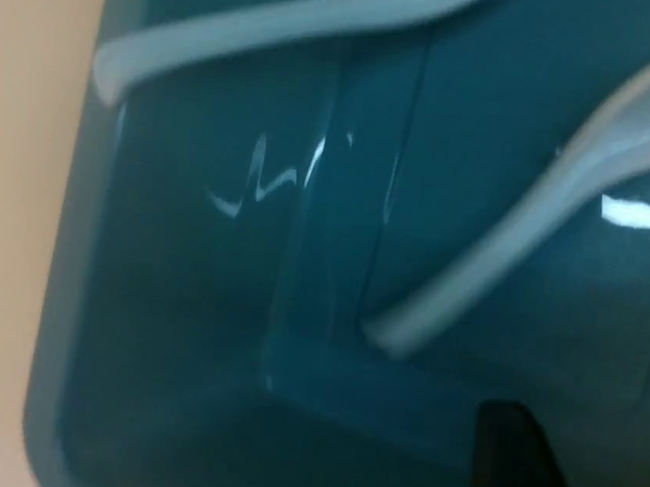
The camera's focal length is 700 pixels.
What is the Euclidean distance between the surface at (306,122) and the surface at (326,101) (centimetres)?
1.4 centimetres
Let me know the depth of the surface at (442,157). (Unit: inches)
9.8 inches
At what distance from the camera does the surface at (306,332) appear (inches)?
10.5 inches
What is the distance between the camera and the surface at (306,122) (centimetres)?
25.6 centimetres
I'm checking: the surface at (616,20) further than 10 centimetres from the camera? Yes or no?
Yes
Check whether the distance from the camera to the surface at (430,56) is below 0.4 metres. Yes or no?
Yes
